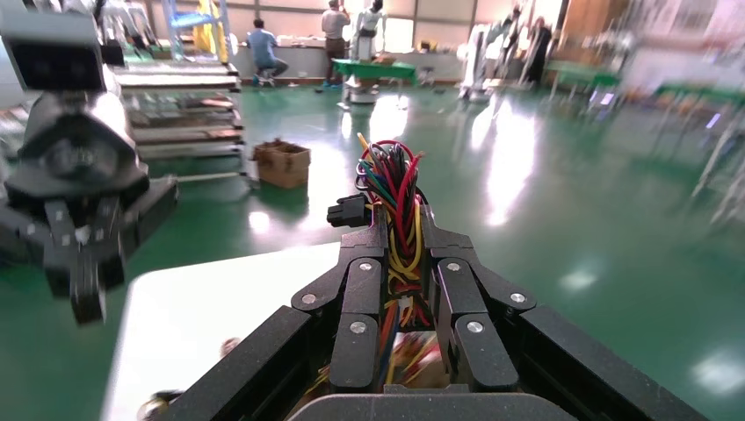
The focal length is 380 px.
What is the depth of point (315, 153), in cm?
349.8
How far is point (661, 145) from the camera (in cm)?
397.1
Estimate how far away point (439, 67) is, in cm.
666.1
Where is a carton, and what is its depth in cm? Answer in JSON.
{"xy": [280, 157], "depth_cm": 277.0}
